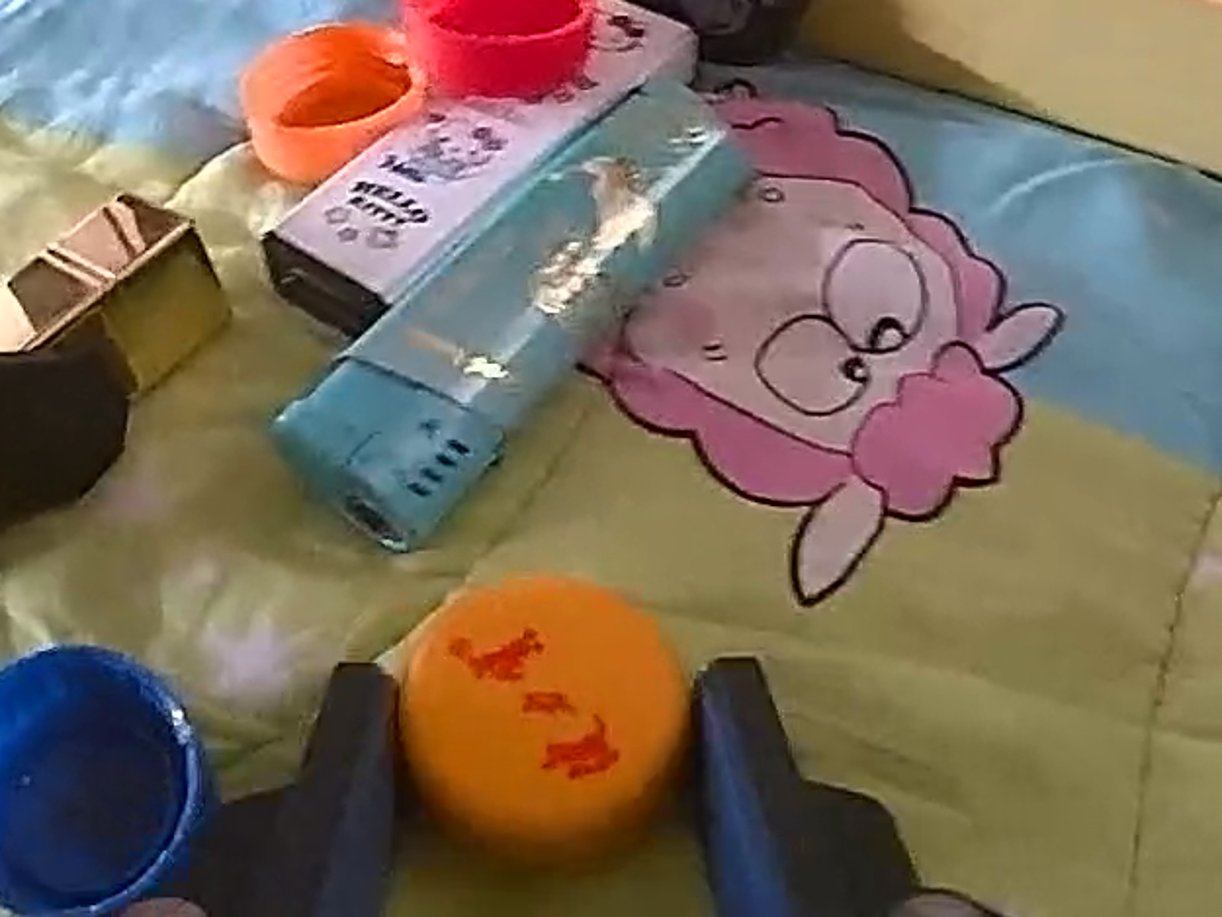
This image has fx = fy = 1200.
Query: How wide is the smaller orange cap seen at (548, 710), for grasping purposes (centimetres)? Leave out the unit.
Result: 2.8
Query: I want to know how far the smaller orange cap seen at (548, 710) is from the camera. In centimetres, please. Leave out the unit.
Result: 11.4
